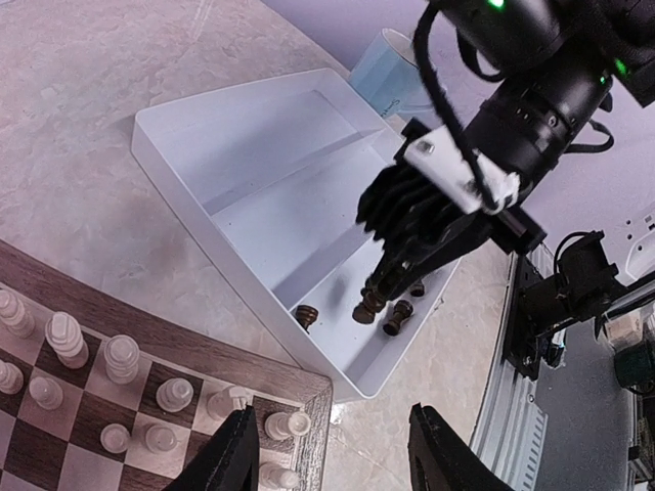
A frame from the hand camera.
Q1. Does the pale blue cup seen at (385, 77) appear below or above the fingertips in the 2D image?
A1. Above

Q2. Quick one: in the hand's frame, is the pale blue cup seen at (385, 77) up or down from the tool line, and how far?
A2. Up by 9.4 centimeters

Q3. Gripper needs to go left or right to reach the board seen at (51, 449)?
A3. Left

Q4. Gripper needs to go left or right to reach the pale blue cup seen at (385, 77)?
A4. Right

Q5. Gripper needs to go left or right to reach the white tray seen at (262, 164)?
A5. Left

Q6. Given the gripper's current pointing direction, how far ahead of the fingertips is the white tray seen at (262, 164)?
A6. 25.8 centimeters

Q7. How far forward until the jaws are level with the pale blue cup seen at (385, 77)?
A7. 36.2 centimeters

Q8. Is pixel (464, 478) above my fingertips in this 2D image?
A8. No

